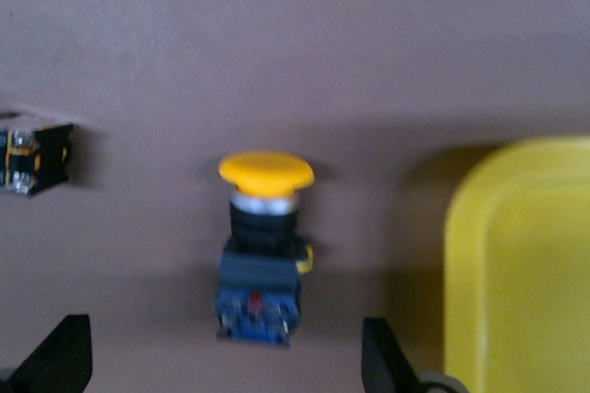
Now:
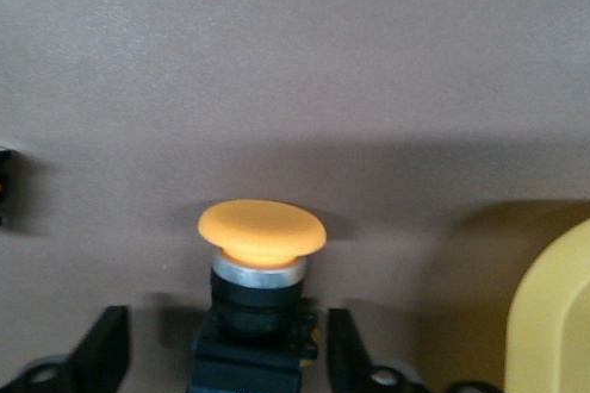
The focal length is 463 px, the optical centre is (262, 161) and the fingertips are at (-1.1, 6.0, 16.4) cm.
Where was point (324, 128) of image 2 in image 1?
[312, 96]
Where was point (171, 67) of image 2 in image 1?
[192, 54]
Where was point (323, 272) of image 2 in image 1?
[314, 208]
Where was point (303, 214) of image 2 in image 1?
[296, 159]
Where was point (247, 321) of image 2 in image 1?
[258, 238]
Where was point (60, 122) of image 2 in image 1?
[109, 100]
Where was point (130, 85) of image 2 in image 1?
[162, 69]
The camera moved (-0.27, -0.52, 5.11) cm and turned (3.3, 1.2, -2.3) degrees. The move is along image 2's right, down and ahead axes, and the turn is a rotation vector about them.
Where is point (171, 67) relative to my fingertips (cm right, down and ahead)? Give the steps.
In image 1: (192, 54)
Lens distortion: small
Corrected for the turn = (192, 54) rotated by (-3.3, -1.2, 2.3) degrees = (187, 79)
Parallax in x = 187 - 171 = 16 px
Pixels from centre = 187 - 262 = -75 px
Depth = (focal length × move right - pixels from centre × move ahead) / parallax = (463 × (-0.27) - (-75) × 5.11) / 16 = (-125.01 - (-383.25)) / 16 = 258.24 / 16 = 16.1 cm
Right of the camera = (x - centre x) × depth / focal length = (171 - 262) × 16.1 / 463 = -3.2 cm
Down from the camera = (y - centre y) × depth / focal length = (67 - 161) × 16.1 / 463 = -3.3 cm
Offset = (right, down, depth) - fingertips = (-3.2, -3.3, 16.1) - (-1.1, 6.0, 16.4) = (-2.1, -9.3, -0.3) cm
Would the fingertips close on that exact spot? no
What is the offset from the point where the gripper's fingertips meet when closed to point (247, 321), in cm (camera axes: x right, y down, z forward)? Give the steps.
In image 1: (258, 238)
Lens distortion: small
Corrected for the turn = (258, 238) rotated by (-3.3, -1.2, 2.3) degrees = (245, 265)
Parallax in y = 265 - 321 = -56 px
Pixels from centre = 265 - 161 = 104 px
Depth = (focal length × move down - pixels from centre × move ahead) / parallax = (463 × (-0.52) - 104 × 5.11) / (-56) = (-240.76 - 531.44) / (-56) = -772.2 / (-56) = 13.8 cm
Right of the camera = (x - centre x) × depth / focal length = (247 - 262) × 13.8 / 463 = -0.4 cm
Down from the camera = (y - centre y) × depth / focal length = (321 - 161) × 13.8 / 463 = 4.8 cm
Offset = (right, down, depth) - fingertips = (-0.4, 4.8, 13.8) - (-1.1, 6.0, 16.4) = (0.7, -1.2, -2.6) cm
Would the fingertips close on that exact spot? maybe
